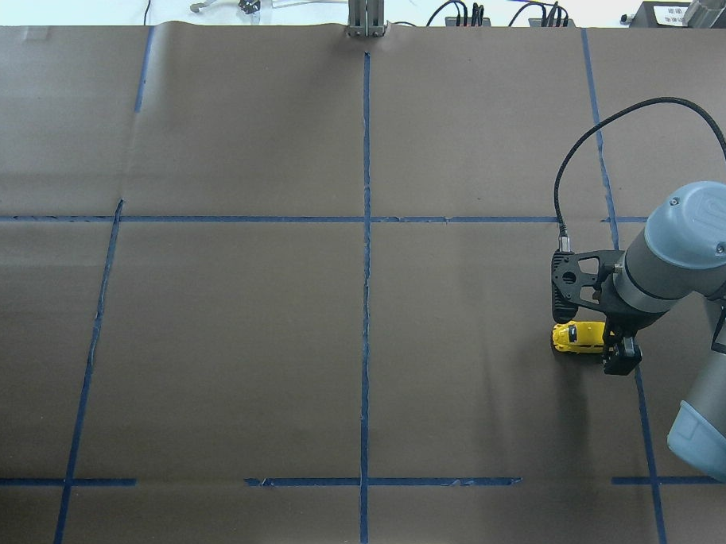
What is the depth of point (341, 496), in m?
0.751
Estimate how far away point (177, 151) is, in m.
0.938
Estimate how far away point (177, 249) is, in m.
0.877
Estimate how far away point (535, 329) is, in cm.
83.4
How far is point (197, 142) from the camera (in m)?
0.943
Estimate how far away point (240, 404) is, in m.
0.794
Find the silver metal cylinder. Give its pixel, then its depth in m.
(699, 13), 1.076 m
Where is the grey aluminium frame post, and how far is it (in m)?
(366, 18), 0.991 m
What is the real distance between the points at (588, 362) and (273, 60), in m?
0.751
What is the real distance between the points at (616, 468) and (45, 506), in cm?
77.1
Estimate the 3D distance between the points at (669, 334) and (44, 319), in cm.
93.3
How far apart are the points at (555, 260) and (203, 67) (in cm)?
73.0
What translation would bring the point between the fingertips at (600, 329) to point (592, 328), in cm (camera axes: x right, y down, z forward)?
-0.8, 0.0, 1.1
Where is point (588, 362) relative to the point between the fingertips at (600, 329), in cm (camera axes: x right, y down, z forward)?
0.2, 5.3, 5.1
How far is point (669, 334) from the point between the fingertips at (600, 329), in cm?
14.3
